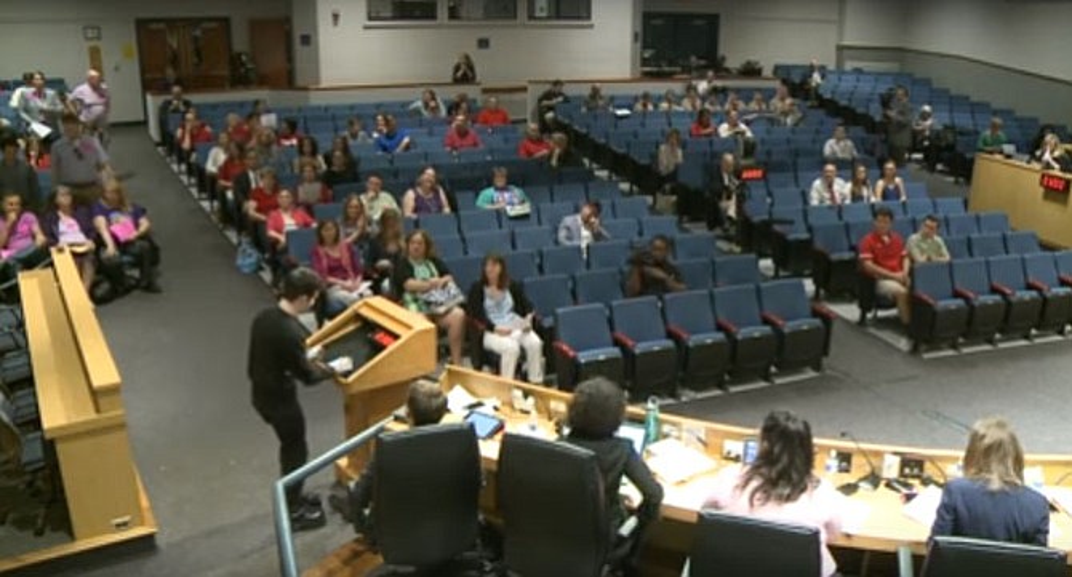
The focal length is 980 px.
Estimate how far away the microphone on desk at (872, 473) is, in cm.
445.1
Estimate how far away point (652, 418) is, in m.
4.70
